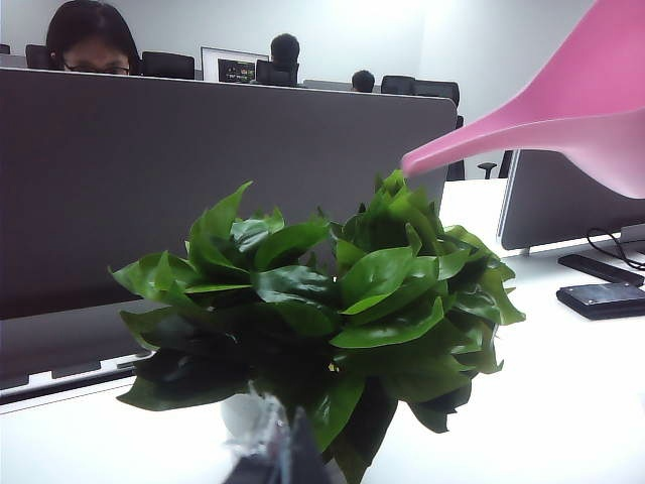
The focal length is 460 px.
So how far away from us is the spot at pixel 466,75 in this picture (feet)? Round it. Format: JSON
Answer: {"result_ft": 12}
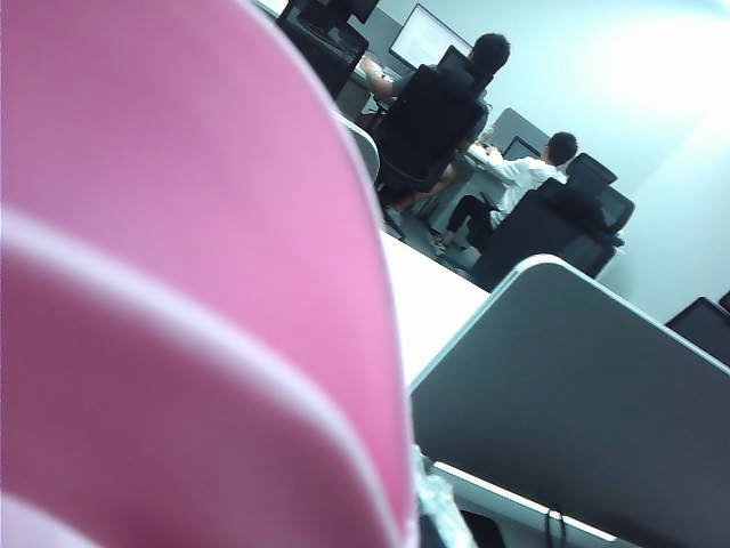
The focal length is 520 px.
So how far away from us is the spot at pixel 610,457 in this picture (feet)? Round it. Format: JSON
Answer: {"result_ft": 2}
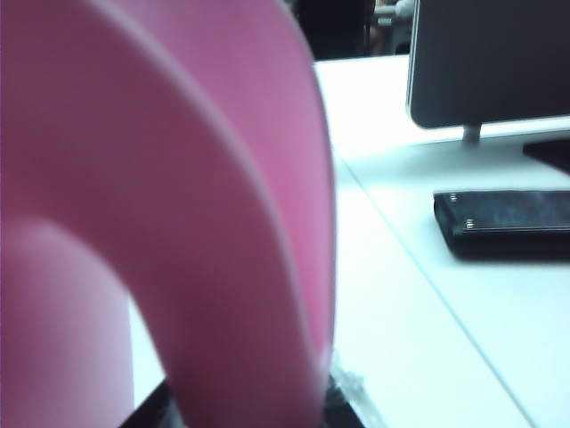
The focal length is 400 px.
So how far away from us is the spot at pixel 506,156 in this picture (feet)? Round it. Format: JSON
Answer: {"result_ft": 2}
